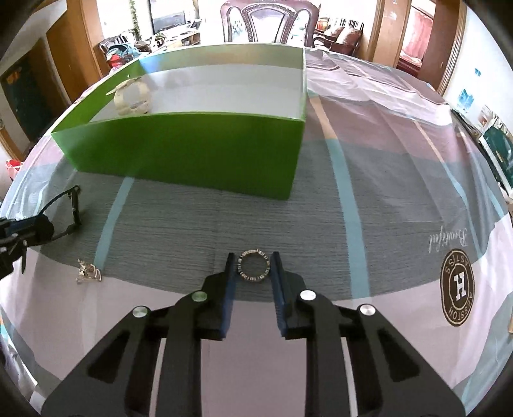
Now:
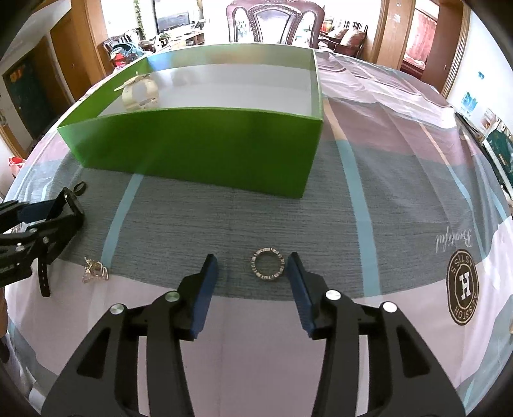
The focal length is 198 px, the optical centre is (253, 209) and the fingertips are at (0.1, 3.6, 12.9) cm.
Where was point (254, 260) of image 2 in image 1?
[240, 261]
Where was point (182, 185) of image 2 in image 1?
[171, 188]
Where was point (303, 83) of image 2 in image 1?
[292, 83]
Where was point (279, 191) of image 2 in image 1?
[265, 192]
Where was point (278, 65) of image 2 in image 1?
[268, 65]
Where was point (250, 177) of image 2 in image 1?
[236, 179]
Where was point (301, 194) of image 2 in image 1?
[287, 195]
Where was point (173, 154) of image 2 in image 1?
[160, 158]
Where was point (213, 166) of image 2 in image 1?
[199, 169]
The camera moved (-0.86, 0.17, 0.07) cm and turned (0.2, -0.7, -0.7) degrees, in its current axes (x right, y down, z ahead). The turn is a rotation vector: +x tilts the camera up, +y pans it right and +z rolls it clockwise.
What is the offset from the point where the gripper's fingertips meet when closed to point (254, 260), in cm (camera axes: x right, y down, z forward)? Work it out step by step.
Match in image 1: (240, 261)
Lens distortion: too large to triangulate
Estimated depth ~ 12.8 cm
Right of the camera = (x - centre x) * depth / focal length = (254 - 253) * 12.8 / 198 = 0.1 cm
Down from the camera = (y - centre y) * depth / focal length = (260 - 209) * 12.8 / 198 = 3.3 cm
Offset = (right, down, depth) - fingertips = (0.1, 3.3, 12.8) - (0.1, 3.6, 12.9) = (0.0, -0.3, -0.1) cm
Between the fingers? yes
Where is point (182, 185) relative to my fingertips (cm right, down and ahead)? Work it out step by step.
Match in image 1: (171, 188)
Lens distortion: small
Corrected for the turn = (171, 188) rotated by (-0.2, 0.7, 0.7) degrees = (174, 188)
Parallax in x = 174 - 182 = -8 px, too small to triangulate
Estimated depth ~ 16.2 cm
Right of the camera ~ -6.2 cm
Down from the camera ~ -2.0 cm
Offset = (right, down, depth) - fingertips = (-6.2, -2.0, 16.2) - (0.1, 3.6, 12.9) = (-6.3, -5.6, 3.3) cm
Between the fingers? no
